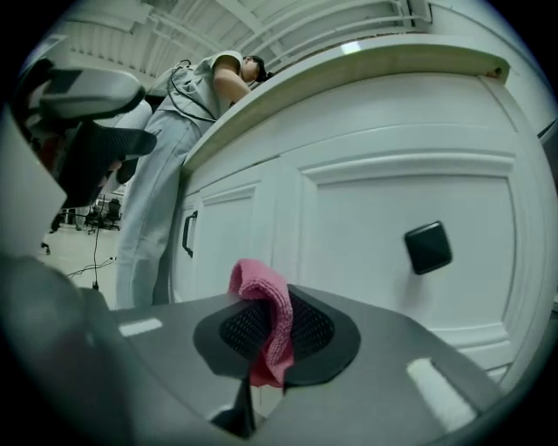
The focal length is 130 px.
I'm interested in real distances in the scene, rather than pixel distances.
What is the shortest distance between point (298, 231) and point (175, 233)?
58.3 centimetres

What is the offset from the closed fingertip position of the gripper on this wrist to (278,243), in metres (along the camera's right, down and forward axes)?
(0.005, -0.028, 0.037)

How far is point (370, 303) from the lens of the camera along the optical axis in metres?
0.086

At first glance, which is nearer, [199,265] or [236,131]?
[236,131]

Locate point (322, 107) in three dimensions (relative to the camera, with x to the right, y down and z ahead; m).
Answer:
(0.054, -0.146, 0.134)

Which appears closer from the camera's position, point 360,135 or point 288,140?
point 360,135

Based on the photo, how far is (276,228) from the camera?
147mm

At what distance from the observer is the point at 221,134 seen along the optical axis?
244 millimetres

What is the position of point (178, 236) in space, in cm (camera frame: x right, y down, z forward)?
(-40.0, 6.3, 44.1)

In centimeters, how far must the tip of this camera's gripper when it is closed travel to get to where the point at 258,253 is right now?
5.9

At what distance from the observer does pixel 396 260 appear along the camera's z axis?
80 mm

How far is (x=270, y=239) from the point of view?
0.151 m

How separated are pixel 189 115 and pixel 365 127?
56.7 cm

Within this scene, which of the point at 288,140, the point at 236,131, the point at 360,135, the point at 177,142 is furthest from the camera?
the point at 177,142

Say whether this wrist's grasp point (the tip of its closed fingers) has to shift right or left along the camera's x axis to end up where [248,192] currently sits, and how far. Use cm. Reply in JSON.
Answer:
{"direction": "left", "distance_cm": 4.0}

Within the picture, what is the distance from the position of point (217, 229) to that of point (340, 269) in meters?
0.224

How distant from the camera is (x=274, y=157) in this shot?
171 mm

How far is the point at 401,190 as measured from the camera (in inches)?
3.25

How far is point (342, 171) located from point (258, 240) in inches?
4.81

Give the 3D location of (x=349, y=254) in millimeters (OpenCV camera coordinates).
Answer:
(59, 29, 103)

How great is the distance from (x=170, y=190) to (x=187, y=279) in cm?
29.7

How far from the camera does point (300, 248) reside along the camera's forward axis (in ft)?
0.419

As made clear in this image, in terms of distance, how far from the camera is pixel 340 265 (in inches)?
4.19

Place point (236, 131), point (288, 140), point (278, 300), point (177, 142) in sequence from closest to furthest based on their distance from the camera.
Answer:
1. point (278, 300)
2. point (288, 140)
3. point (236, 131)
4. point (177, 142)

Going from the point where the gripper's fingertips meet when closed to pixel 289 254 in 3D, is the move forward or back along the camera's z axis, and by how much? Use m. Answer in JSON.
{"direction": "forward", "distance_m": 0.027}

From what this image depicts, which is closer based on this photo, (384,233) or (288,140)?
(384,233)

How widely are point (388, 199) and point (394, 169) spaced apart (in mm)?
26
